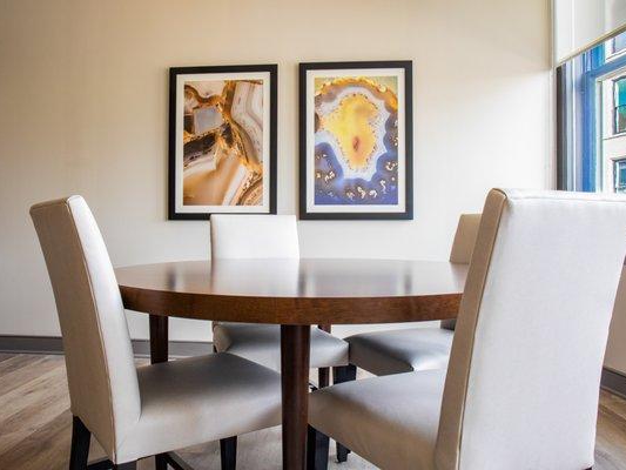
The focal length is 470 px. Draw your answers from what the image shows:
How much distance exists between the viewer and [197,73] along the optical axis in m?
3.10

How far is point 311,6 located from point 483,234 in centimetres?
280

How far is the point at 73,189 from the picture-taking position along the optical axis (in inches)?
126

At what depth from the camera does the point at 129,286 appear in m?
1.06

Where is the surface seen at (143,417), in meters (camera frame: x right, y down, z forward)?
(-0.36, 0.38, 0.99)

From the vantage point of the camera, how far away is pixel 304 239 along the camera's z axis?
308 cm

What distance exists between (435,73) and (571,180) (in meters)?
1.06

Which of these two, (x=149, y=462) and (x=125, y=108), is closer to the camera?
(x=149, y=462)

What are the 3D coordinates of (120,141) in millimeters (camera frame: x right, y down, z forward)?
(-1299, -629, 3158)

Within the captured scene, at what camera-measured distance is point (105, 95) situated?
318cm

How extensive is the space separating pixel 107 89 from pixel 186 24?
2.28 ft

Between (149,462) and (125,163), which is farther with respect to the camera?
(125,163)

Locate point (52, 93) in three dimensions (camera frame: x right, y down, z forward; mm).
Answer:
(-1790, -972, 3213)

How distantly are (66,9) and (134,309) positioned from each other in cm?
304

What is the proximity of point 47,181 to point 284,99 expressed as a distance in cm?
172

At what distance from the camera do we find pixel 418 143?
303cm

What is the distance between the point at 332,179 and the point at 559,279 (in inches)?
91.4

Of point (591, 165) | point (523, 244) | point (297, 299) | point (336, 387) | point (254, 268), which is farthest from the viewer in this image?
point (591, 165)

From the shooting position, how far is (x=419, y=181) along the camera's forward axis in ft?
9.91

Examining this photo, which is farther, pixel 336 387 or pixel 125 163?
pixel 125 163

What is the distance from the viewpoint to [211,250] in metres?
2.17

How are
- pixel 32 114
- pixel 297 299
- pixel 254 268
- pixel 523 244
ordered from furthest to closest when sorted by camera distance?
pixel 32 114, pixel 254 268, pixel 297 299, pixel 523 244

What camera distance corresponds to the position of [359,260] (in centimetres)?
204
